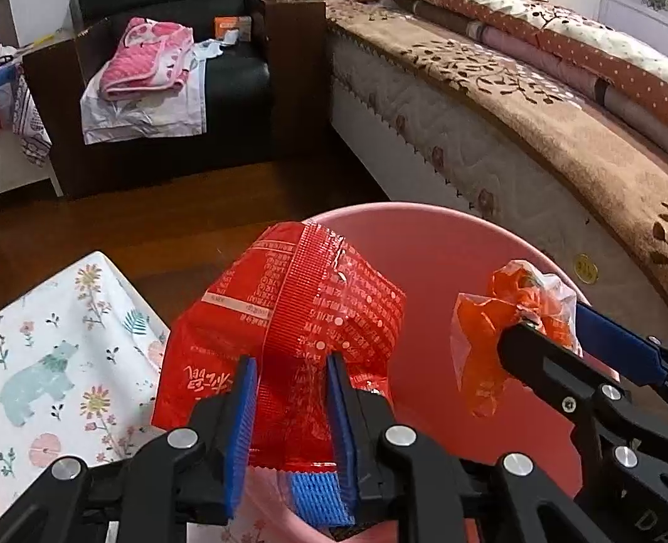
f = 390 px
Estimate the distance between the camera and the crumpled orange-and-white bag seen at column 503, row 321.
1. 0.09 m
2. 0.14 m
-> 2. 0.14 m
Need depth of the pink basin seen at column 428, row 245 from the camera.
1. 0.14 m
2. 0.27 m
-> 2. 0.27 m
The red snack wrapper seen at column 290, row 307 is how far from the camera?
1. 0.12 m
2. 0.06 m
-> 1. 0.12 m
